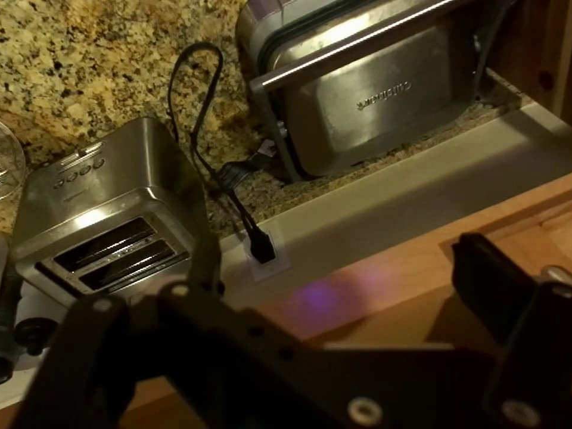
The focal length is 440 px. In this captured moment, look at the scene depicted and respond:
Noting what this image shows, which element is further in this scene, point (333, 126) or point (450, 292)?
point (333, 126)

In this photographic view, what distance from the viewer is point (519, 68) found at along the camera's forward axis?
0.690m

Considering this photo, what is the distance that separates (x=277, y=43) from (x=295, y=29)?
0.030 meters

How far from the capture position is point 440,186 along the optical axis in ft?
2.367

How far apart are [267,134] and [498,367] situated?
733 millimetres

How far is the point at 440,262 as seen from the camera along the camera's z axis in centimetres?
29.2

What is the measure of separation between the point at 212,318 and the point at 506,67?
0.769 meters

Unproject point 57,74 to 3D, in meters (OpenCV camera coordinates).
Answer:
(-0.332, -0.204, 0.615)

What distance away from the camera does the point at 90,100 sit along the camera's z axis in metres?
0.655

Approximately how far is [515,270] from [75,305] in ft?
0.402

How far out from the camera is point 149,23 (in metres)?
0.607

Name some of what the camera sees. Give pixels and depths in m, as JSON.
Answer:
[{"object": "steel toaster", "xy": [106, 197], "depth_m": 0.578}, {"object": "Cuisinart appliance", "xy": [379, 100], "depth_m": 0.620}]

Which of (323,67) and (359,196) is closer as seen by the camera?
(323,67)

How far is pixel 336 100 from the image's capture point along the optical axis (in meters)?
0.599

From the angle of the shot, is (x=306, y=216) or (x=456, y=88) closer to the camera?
(x=456, y=88)

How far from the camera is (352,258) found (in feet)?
2.230

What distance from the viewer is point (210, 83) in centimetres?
69.2

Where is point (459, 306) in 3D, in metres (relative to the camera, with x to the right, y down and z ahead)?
(0.118, 0.063, 0.308)
